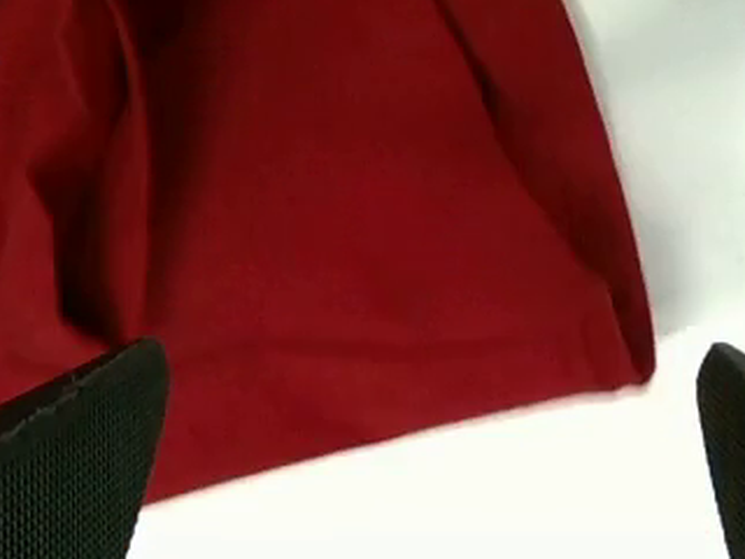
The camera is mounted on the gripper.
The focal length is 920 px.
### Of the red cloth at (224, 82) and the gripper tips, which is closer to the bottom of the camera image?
the gripper tips

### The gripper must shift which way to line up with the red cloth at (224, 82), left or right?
left

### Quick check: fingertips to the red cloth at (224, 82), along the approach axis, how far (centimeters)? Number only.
9.6

